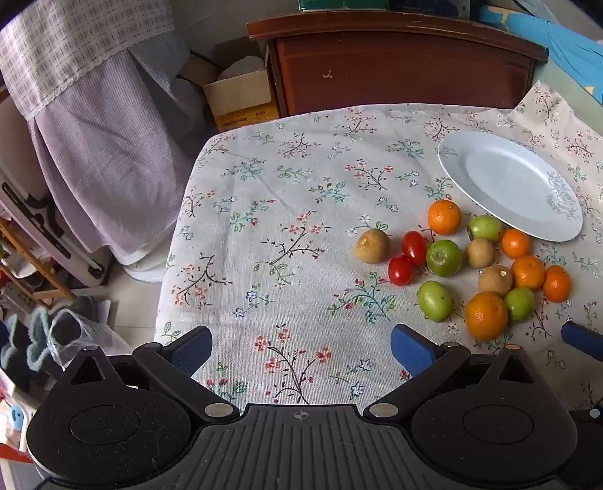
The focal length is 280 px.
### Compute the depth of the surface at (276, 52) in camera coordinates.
30.9 cm

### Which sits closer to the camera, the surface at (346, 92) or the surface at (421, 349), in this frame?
The surface at (421, 349)

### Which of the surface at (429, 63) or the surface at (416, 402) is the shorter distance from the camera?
The surface at (416, 402)

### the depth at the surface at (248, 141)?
36.3 cm

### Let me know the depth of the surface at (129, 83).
33.1 cm

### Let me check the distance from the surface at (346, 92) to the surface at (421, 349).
38.1 cm

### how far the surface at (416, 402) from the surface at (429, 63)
44.0 cm

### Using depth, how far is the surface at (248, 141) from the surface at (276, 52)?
13.8 cm

